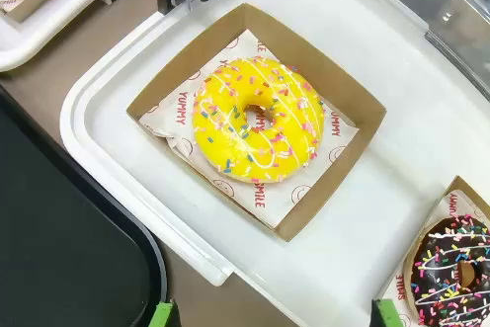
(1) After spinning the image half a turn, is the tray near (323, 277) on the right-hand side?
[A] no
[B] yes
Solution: [A] no
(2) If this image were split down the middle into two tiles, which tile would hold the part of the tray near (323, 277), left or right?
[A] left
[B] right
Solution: [B] right
